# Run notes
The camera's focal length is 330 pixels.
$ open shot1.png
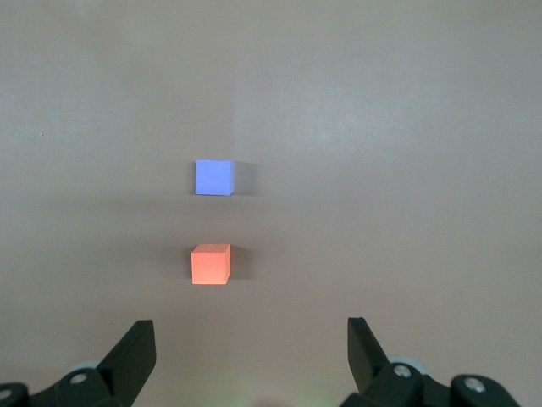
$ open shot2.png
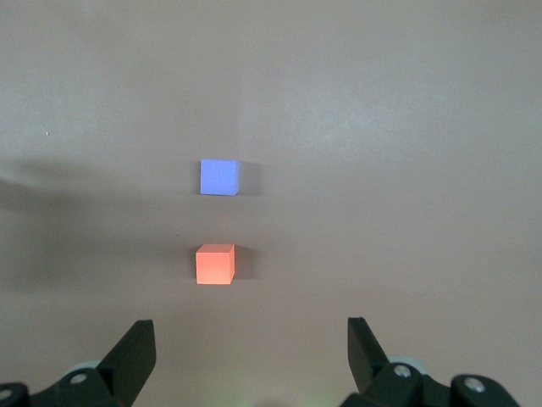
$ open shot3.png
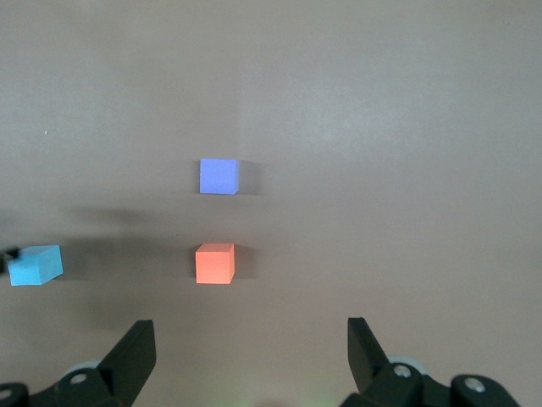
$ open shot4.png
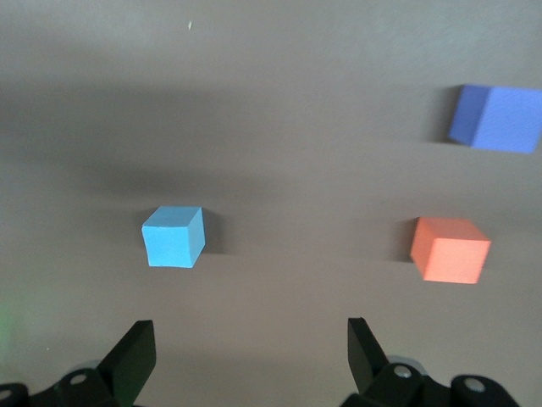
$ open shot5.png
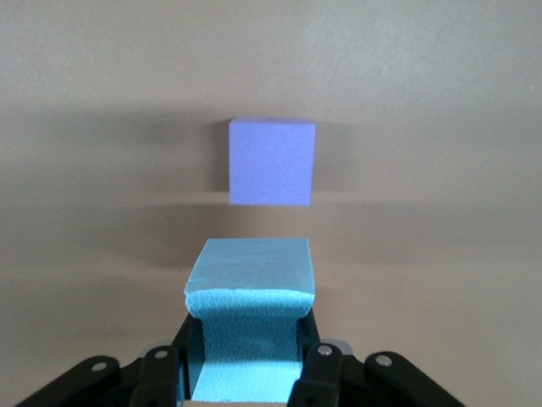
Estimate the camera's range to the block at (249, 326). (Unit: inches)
I'd say 5.5 inches.

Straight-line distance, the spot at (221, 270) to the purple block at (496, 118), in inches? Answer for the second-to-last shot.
That's roughly 15.4 inches.

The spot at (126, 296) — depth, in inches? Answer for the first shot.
It's about 26.4 inches away.

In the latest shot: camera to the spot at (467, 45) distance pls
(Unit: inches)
Roughly 10.2 inches.

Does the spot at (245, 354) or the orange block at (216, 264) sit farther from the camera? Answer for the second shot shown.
Probably the spot at (245, 354).

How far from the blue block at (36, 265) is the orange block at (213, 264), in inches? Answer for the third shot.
It's about 12.9 inches.

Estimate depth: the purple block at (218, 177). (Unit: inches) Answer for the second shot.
I'd say 22.3 inches.

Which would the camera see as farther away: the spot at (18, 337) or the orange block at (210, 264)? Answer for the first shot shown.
Farther: the spot at (18, 337)

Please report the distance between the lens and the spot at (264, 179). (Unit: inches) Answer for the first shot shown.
24.6 inches.

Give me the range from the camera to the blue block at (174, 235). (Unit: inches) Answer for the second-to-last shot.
Estimated at 16.0 inches.

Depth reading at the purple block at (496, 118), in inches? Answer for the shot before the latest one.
Close to 12.6 inches.

